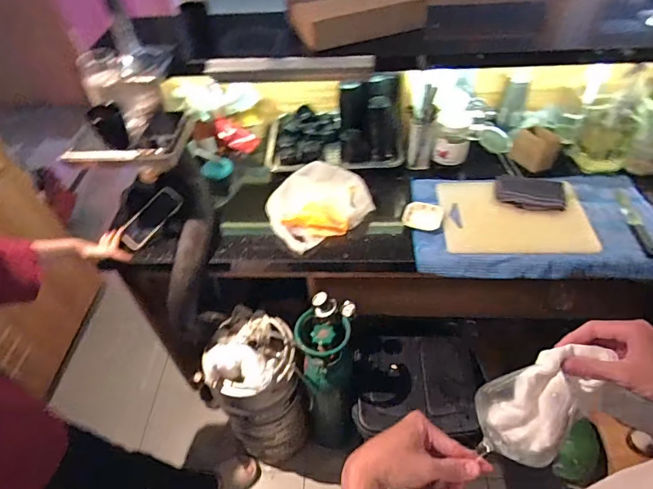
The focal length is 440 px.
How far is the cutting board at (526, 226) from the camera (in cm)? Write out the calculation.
Edges: (443, 223), (591, 223)
True size: about 37.2 cm
Size in the image = 591 - 443 = 148 px
Distance = focal length * true size / size in the image = 440 * 37.2 / 148 = 110.6 cm
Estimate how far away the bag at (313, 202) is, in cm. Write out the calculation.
Edges: (273, 232), (361, 177)
True size: about 26.8 cm
Size in the image = sqrt((361 - 273)^2 + (232 - 177)^2) = 104 px
Distance = focal length * true size / size in the image = 440 * 26.8 / 104 = 113.4 cm
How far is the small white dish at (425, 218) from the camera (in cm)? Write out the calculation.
Edges: (401, 216), (444, 216)
True size: about 10.7 cm
Size in the image = 444 - 401 = 43 px
Distance = focal length * true size / size in the image = 440 * 10.7 / 43 = 109.5 cm
